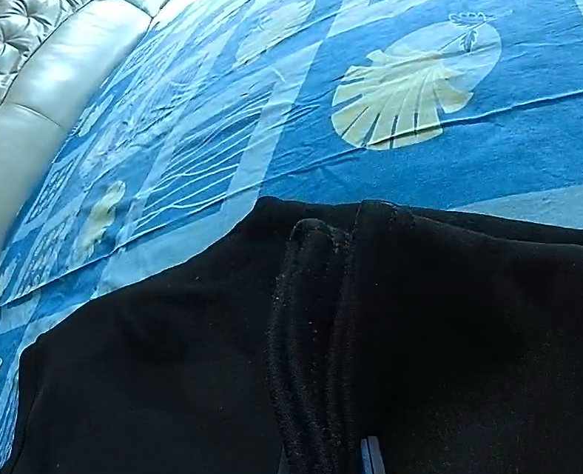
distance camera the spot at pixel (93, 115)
1101 millimetres.
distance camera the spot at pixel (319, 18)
463 millimetres.
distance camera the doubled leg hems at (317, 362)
111 millimetres.
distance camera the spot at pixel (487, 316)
128 millimetres.
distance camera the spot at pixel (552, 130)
188 millimetres.
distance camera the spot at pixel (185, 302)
249 millimetres.
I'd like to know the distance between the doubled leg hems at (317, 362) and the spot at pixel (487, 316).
57 millimetres.
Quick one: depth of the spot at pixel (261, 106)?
401 millimetres.
